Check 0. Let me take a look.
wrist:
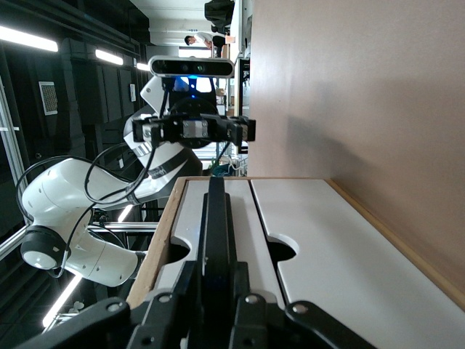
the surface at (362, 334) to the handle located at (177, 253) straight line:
14.0 cm
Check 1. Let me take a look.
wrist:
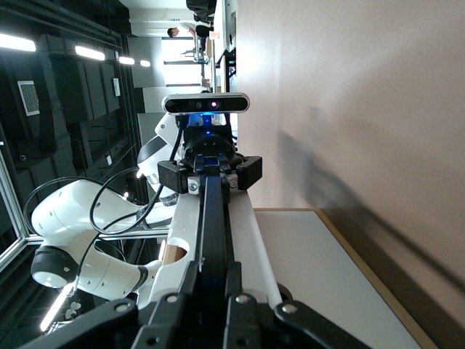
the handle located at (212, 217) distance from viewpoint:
19.1 cm
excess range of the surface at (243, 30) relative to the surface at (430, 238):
92.0 cm
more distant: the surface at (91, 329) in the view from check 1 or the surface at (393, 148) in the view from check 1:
the surface at (393, 148) in the view from check 1
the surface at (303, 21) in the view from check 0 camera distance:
54.1 cm
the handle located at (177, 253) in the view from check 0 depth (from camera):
22.5 cm
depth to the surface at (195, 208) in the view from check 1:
26.2 cm
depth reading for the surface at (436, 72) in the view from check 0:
22.2 cm
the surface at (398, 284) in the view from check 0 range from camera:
18.0 cm
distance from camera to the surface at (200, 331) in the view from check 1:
13.1 cm
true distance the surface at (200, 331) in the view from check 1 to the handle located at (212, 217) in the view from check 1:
7.5 cm
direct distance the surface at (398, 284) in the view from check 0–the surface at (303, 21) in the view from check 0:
51.5 cm
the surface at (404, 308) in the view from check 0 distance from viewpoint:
16.1 cm
